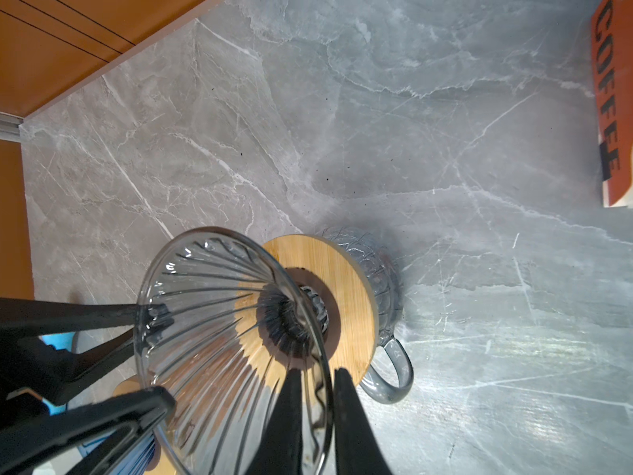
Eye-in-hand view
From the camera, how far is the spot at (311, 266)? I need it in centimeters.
Roughly 16 centimeters

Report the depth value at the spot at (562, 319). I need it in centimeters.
Roughly 20 centimeters

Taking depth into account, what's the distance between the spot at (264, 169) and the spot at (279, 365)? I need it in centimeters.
Roughly 20 centimeters

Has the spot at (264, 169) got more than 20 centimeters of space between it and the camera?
Yes

